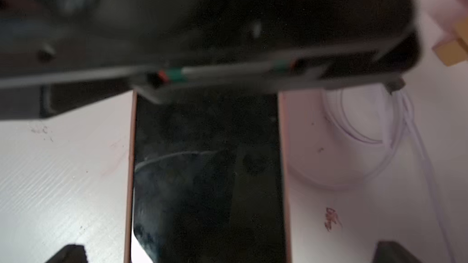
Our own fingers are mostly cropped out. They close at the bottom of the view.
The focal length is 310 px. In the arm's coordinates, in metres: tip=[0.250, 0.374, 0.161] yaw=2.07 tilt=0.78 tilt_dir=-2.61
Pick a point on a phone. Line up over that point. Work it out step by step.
Phone: pixel (205, 198)
Spot straight below the gripper: (229, 243)
Error right in the picture ≈ -0.011 m
Error up in the picture ≈ 0.017 m
Picture right, in the arm's axes = (cos(yaw), sin(yaw)) = (cos(2.07), sin(2.07)) = (-0.479, 0.878)
Picture up, in the arm's axes = (-sin(yaw), cos(yaw)) = (-0.878, -0.479)
Move = error right · picture right + error up · picture up = -0.011 · (-0.479, 0.878) + 0.017 · (-0.878, -0.479) = (-0.010, -0.018) m
Goal = tip + move = (0.250, 0.374) + (-0.010, -0.018) = (0.240, 0.356) m
Length of the move = √((-0.010)² + (-0.018)²) = 0.021 m
Lined up already (within 0.02 m)? 0.021 ≥ 0.02, so no
